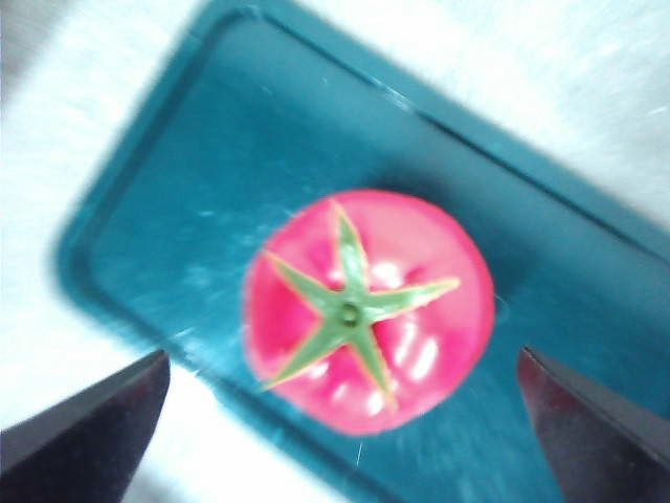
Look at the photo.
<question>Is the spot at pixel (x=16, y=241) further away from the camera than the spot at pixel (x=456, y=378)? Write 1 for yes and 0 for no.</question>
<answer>1</answer>
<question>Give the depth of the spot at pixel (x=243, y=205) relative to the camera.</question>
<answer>20.3cm.</answer>
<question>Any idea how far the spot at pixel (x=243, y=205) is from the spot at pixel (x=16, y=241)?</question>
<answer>10.7cm.</answer>
